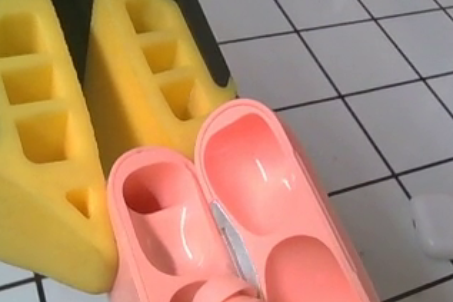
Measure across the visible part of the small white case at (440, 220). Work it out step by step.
True size ≈ 5.5 cm
Edges: (434, 193), (450, 258)
Size in the image = sqrt((450 - 434)^2 + (258 - 193)^2) = 67 px
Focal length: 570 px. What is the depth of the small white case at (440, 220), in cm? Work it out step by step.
Depth = focal length * true size / size in the image = 570 * 5.5 / 67 = 46.8 cm
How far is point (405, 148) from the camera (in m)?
0.52
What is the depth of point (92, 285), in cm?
11.4
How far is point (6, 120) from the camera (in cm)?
10.9
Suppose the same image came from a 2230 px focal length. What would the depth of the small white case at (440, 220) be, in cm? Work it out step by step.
Depth = focal length * true size / size in the image = 2230 * 5.5 / 67 = 183.1 cm
